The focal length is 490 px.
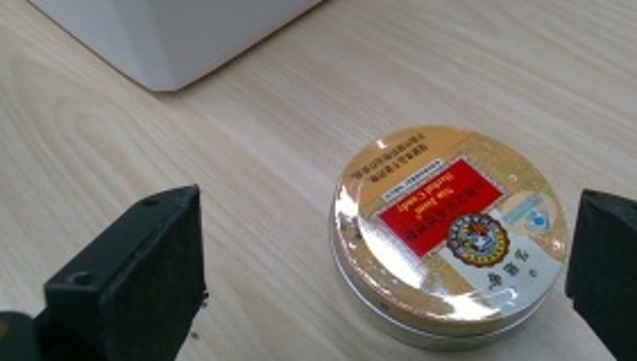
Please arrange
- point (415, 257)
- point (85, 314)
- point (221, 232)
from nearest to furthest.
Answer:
1. point (85, 314)
2. point (415, 257)
3. point (221, 232)

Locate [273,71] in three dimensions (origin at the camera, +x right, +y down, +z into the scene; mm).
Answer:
(-20, -49, 222)

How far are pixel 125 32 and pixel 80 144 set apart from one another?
48 mm

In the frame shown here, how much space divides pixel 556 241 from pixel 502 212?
0.017 m

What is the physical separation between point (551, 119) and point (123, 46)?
0.176m

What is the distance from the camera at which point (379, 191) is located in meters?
0.154

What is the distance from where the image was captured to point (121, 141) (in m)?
0.199

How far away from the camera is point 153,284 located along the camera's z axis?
7.7 cm

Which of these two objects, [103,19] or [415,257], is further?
[103,19]

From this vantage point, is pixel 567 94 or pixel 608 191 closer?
pixel 608 191

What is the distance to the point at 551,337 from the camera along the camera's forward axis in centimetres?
15.0

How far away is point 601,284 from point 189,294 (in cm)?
7.4

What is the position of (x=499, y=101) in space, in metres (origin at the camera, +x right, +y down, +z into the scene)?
(0.079, -0.034, 0.210)

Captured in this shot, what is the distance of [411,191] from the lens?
15.4cm

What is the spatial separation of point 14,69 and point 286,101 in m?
0.124

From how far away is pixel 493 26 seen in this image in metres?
0.240

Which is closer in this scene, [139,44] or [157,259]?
[157,259]

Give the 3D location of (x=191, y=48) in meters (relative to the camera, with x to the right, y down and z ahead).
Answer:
(-0.051, -0.053, 0.201)

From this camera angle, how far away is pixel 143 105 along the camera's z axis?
8.28 inches

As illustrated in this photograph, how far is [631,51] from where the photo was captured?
22.8cm

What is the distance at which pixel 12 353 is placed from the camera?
59 millimetres

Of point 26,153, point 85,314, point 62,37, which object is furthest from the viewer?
point 62,37

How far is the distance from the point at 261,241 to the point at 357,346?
4.8 cm
